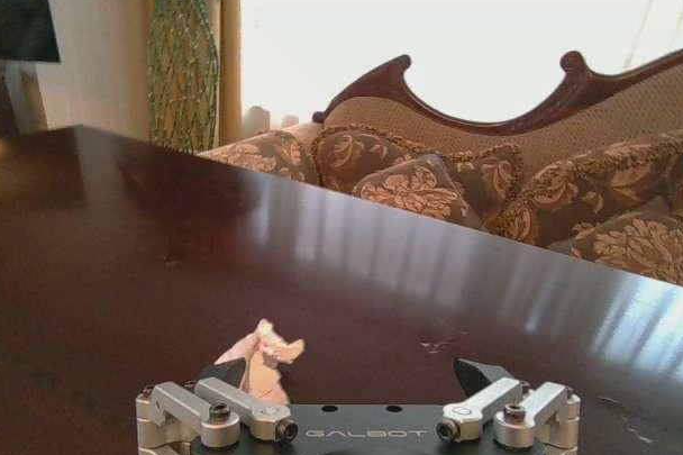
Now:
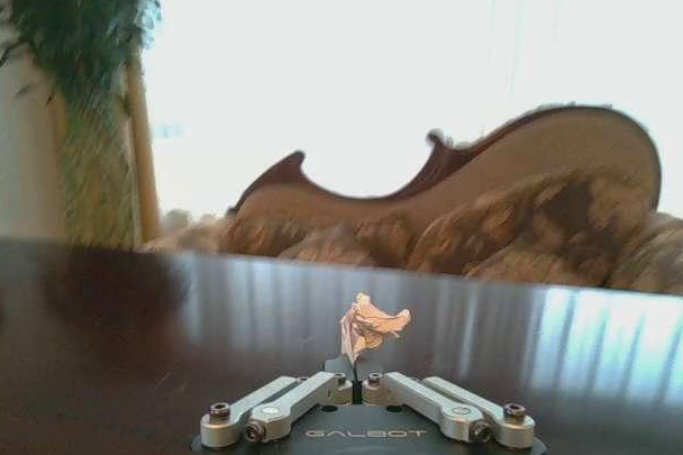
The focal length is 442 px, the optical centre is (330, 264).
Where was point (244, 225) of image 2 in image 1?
[329, 138]
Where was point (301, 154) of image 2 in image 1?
[407, 60]
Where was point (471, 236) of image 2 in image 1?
[591, 192]
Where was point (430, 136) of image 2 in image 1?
[567, 58]
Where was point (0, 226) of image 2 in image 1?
[87, 101]
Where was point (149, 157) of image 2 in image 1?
[238, 45]
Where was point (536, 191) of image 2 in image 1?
out of view
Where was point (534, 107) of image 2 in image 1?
out of view
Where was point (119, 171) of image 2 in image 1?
[206, 57]
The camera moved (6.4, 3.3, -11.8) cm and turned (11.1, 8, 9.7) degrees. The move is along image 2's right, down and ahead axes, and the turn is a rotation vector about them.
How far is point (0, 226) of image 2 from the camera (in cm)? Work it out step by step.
In image 1: (87, 101)
Lens distortion: small
Corrected for the turn = (87, 101) rotated by (-11.1, -8, -9.7) degrees = (-6, 232)
Parallax in x = -6 - 0 = -6 px, too small to triangulate
Depth by eye: about 237.0 cm
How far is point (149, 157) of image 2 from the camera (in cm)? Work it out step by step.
In image 1: (238, 45)
Lens distortion: small
Corrected for the turn = (238, 45) rotated by (-11.1, -8, -9.7) degrees = (152, 159)
Parallax in x = 152 - 149 = 3 px, too small to triangulate
Depth by eye: about 260.7 cm
